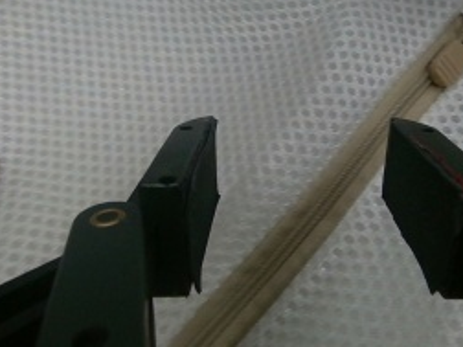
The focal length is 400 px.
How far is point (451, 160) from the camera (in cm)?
7.7
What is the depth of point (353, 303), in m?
0.104
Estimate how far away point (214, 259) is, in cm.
10.7
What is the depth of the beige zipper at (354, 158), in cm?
11.6
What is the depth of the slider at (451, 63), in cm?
14.2
